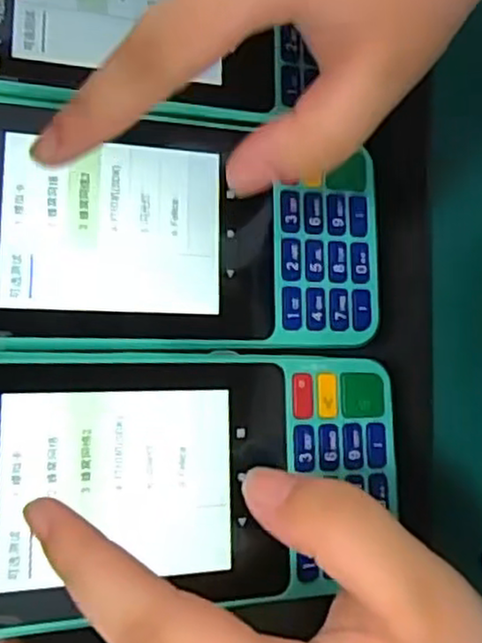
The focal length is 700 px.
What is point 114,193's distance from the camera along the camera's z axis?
210mm

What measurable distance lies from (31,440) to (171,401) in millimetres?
41

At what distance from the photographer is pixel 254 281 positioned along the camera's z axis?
0.223 metres

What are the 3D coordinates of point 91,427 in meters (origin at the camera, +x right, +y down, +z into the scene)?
(-0.042, 0.030, 0.201)

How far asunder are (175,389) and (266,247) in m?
0.054

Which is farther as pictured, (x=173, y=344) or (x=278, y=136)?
(x=173, y=344)

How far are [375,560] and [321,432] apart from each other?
58 millimetres

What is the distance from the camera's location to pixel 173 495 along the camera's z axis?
20.7 centimetres

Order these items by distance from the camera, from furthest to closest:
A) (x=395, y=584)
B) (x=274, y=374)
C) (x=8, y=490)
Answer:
(x=274, y=374), (x=8, y=490), (x=395, y=584)

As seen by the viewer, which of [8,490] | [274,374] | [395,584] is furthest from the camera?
[274,374]

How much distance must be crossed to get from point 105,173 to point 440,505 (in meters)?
0.171

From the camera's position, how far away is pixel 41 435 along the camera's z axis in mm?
197

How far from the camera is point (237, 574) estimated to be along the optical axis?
212mm

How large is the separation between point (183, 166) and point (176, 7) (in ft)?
0.181

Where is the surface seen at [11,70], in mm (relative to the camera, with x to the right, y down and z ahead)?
(-68, -75, 204)

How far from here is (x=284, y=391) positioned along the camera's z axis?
22.1 centimetres

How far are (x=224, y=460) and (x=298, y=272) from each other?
64 millimetres

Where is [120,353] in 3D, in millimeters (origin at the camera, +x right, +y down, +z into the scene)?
(-35, 9, 206)

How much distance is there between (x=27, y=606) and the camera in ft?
0.623

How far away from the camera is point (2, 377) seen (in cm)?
19.3

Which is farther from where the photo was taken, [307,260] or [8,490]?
[307,260]

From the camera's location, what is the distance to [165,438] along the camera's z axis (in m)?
0.208

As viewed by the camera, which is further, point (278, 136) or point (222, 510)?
point (222, 510)
